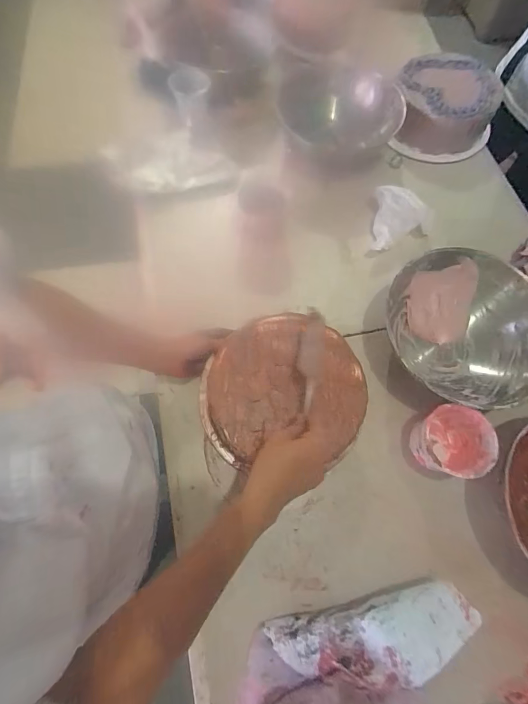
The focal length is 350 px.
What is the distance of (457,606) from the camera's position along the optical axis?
39.7 cm

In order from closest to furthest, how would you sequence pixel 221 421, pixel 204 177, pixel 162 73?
pixel 221 421 → pixel 204 177 → pixel 162 73

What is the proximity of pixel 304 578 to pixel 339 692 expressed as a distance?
111 millimetres

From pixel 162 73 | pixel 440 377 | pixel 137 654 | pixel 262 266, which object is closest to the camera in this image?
pixel 137 654

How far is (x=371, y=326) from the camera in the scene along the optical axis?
1.888 feet

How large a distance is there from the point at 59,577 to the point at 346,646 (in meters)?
0.343

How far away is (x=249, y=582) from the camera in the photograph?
450 mm

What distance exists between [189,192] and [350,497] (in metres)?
0.606

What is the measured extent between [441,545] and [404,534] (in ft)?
0.169

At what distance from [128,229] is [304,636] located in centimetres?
67.5

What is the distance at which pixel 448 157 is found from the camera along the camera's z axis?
675 mm

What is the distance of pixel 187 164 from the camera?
2.331 feet

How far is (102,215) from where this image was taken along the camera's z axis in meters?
0.637

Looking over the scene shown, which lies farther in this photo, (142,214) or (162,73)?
(162,73)

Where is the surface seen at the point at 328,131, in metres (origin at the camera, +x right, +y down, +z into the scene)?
(0.131, -0.446, 0.705)

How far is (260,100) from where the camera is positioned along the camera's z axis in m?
0.720

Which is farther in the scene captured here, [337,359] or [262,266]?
[262,266]

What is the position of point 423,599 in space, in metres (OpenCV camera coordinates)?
(0.186, 0.289, 0.407)

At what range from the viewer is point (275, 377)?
457 millimetres

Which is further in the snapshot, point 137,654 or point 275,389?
point 275,389

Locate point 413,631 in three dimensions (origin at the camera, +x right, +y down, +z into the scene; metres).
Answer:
(0.165, 0.308, 0.384)

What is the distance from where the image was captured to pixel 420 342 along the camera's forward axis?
1.893 feet
